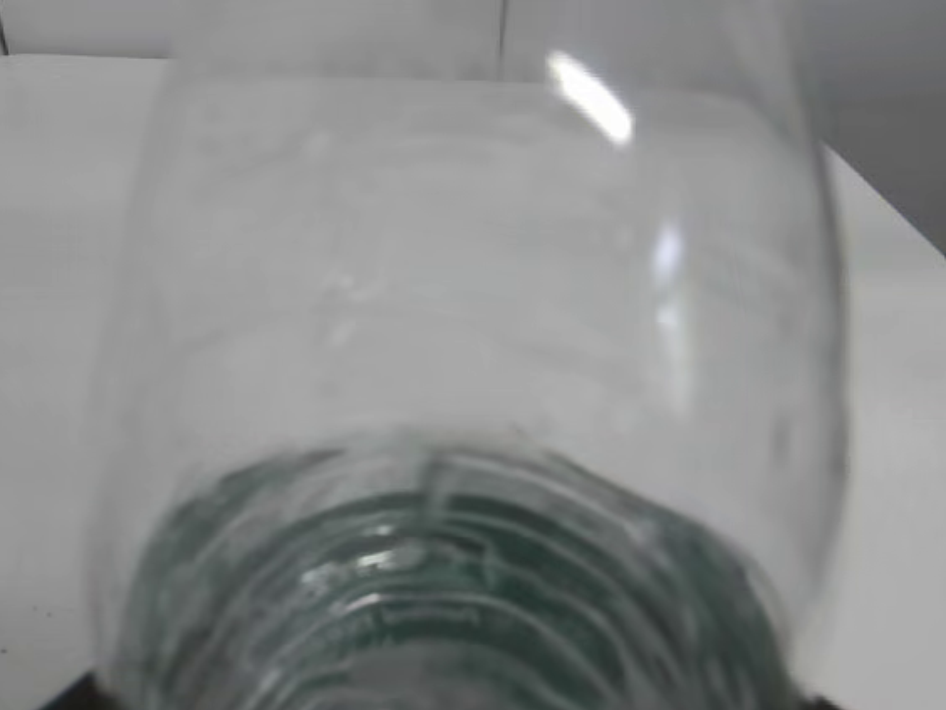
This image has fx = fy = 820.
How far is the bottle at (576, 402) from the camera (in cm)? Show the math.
Actual size ≈ 23.9 cm
Edges: (101, 402), (842, 402)
Size in pixels = 842 − 101 = 741 px
Distance = focal length × actual size / size in pixels = 820 × 23.9 / 741 = 26.4 cm
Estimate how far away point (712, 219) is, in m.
0.385
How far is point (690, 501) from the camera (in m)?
0.228
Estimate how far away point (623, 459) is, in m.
0.240
